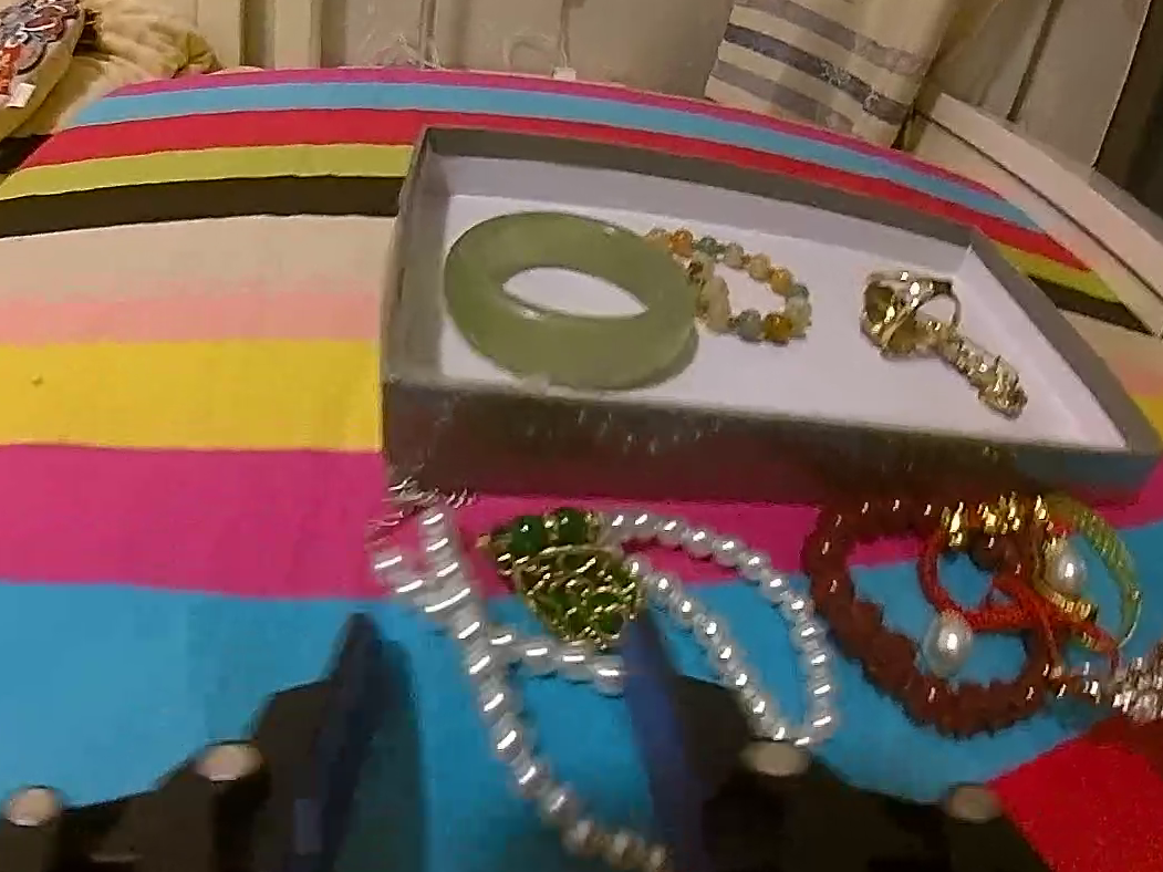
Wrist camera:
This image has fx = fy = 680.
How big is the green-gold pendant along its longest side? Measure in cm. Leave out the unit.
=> 3.2
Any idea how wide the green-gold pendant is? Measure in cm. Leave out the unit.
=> 2.1
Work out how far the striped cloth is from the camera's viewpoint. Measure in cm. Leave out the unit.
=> 14.2
